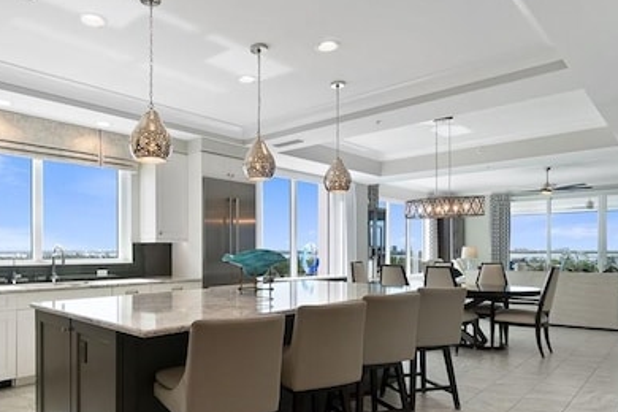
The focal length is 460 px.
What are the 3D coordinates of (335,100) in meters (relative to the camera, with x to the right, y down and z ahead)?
(0.24, -1.06, 4.88)

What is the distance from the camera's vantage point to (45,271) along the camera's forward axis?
4.59 metres

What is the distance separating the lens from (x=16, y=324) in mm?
3703

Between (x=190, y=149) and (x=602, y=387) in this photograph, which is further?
(x=190, y=149)

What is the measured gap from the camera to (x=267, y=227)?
289 inches

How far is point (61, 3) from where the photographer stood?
2.79m

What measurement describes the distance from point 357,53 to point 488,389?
308cm

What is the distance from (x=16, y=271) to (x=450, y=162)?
6.59 meters

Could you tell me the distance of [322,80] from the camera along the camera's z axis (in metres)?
4.30

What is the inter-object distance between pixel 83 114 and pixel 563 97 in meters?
5.08

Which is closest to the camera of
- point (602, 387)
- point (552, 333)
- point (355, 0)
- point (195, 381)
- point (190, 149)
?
point (195, 381)

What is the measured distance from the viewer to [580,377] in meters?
4.53

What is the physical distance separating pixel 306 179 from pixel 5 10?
5.65 metres

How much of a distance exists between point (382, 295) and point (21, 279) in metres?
3.67

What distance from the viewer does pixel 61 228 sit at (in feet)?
15.8

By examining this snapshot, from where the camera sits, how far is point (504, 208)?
1264 centimetres

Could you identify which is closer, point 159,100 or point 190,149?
point 159,100

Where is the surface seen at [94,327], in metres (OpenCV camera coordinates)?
(-1.11, 0.63, 2.19)

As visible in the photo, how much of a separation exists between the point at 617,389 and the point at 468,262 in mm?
5932

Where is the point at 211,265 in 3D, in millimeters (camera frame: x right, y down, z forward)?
(-1225, 747, 5500)

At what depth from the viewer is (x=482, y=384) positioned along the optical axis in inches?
167

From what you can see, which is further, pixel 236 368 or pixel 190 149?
pixel 190 149

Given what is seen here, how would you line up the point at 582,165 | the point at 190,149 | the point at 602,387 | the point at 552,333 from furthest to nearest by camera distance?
the point at 582,165 > the point at 552,333 > the point at 190,149 > the point at 602,387
